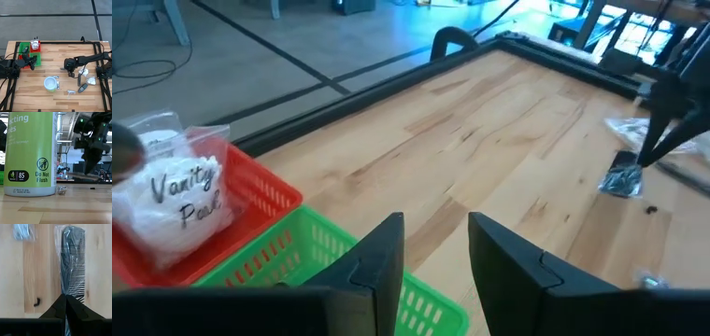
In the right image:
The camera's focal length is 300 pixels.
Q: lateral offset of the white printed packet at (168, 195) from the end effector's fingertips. left 19.1 centimetres
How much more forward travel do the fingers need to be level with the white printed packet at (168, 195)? approx. 10.4 centimetres
